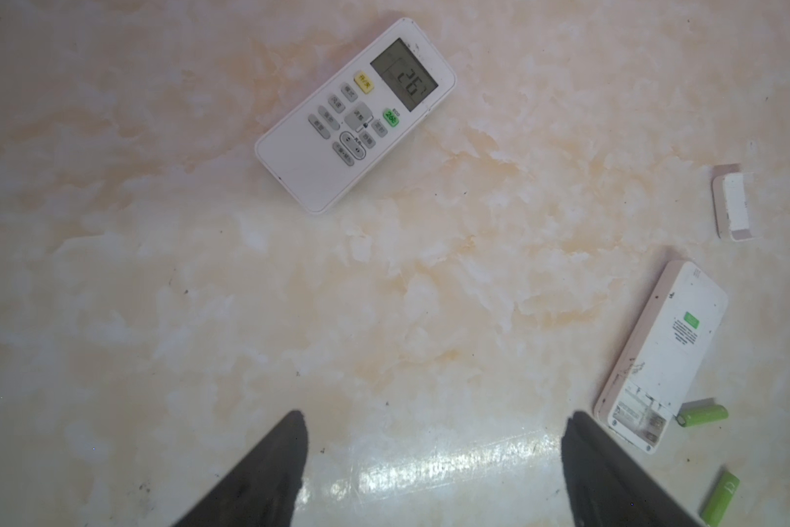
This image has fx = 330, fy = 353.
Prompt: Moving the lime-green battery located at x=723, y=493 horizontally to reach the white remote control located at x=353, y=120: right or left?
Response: left

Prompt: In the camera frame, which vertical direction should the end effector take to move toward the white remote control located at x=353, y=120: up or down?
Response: up

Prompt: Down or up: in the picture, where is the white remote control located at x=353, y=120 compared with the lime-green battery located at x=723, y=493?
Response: up

